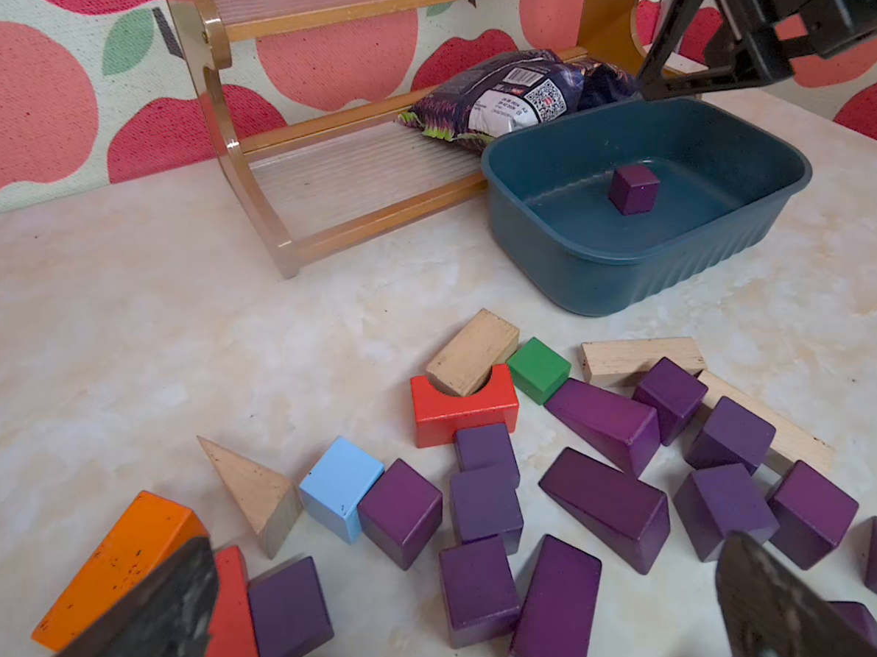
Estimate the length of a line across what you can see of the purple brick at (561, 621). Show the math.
Actual span ≈ 2.9 cm
Edge pixels: (522, 609), (591, 630)
Apparent span = sqrt((591 - 522)^2 + (630 - 609)^2) = 72 px
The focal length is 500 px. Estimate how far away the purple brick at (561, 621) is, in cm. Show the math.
Depth = focal length * actual span / apparent span = 500 * 2.9 / 72 = 20.1 cm
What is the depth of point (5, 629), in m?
0.218
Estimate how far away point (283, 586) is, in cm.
21.9
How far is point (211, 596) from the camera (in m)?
0.095
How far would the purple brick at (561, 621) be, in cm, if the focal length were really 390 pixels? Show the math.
Depth = focal length * actual span / apparent span = 390 * 2.9 / 72 = 15.7 cm
